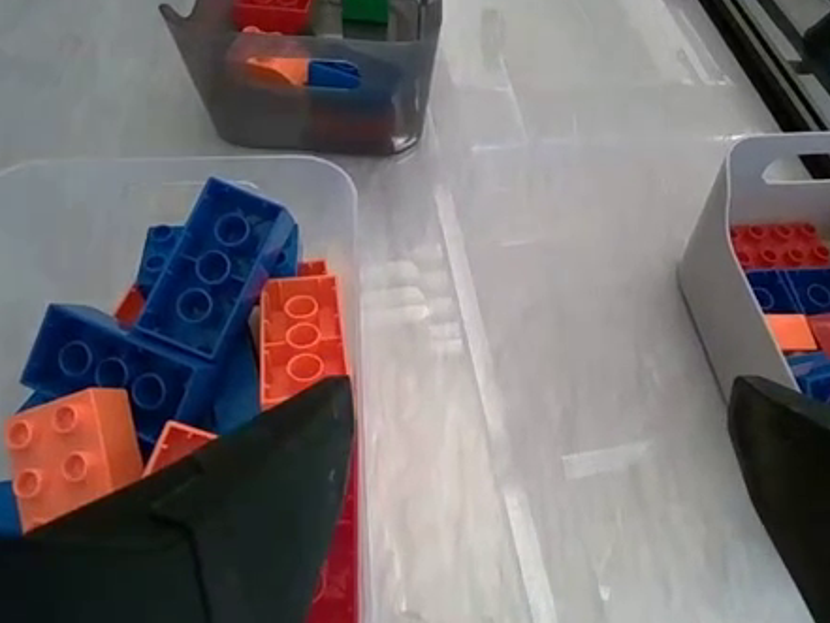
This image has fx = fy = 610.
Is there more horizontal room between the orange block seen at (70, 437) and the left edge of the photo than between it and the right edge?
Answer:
no
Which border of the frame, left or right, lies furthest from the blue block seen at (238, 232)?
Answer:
right
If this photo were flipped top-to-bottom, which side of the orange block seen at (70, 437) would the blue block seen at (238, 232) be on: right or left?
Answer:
right
